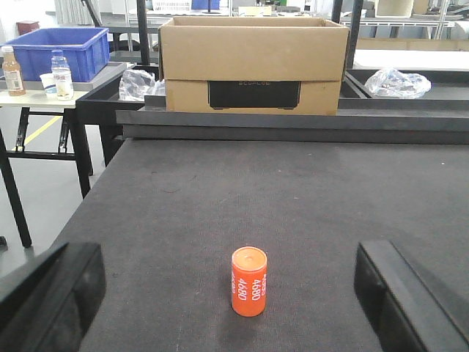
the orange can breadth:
44 mm
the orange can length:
88 mm
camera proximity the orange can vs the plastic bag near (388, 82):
the orange can
